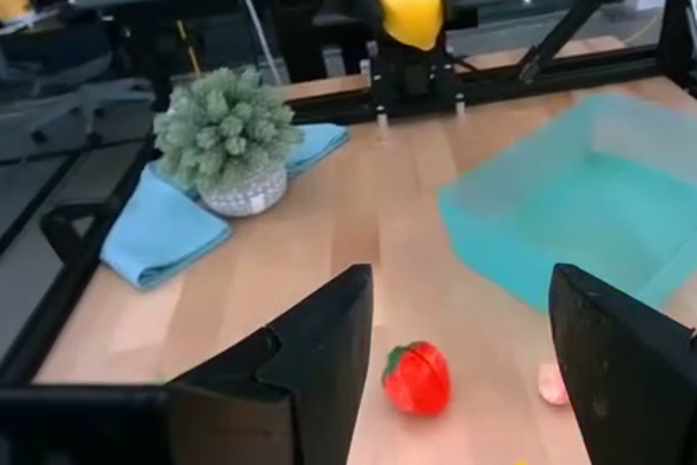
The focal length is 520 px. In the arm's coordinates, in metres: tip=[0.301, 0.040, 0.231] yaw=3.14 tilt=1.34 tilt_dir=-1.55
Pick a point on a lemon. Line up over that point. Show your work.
Lemon: at (411, 5)
Going straight down, the gripper lands: below the picture
Offset right in the picture ≈ -0.014 m
Offset up in the picture ≈ 0.268 m
Picture right, in the arm's axes = (cos(yaw), sin(yaw)) = (cos(3.14), sin(3.14)) = (-1.000, 0.002)
Picture up, in the arm's axes = (-sin(yaw), cos(yaw)) = (-0.002, -1.000)
Move = offset right × picture right + offset up × picture up = -0.014 × (-1.000, 0.002) + 0.268 × (-0.002, -1.000) = (0.013, -0.268) m
New position = tip + move = (0.301, 0.040) + (0.013, -0.268) = (0.314, -0.228) m
Distance to move = √(0.013² + (-0.268)²) = 0.268 m
Lined up to begin with (within 0.02 m)? 0.268 ≥ 0.02, so no
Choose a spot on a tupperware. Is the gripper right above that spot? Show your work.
Tupperware: at (603, 208)
Going straight down, the gripper lands: below the picture
Offset right in the picture ≈ 0.143 m
Offset up in the picture ≈ 0.338 m
Picture right, in the arm's axes = (cos(yaw), sin(yaw)) = (cos(3.14), sin(3.14)) = (-1.000, 0.002)
Picture up, in the arm's axes = (-sin(yaw), cos(yaw)) = (-0.002, -1.000)
Move = offset right × picture right + offset up × picture up = 0.143 × (-1.000, 0.002) + 0.338 × (-0.002, -1.000) = (-0.144, -0.338) m
New position = tip + move = (0.301, 0.040) + (-0.144, -0.338) = (0.157, -0.298) m
Distance to move = √((-0.144)² + (-0.338)²) = 0.367 m
Lined up (within 0.02 m)? 0.367 ≥ 0.02, so no
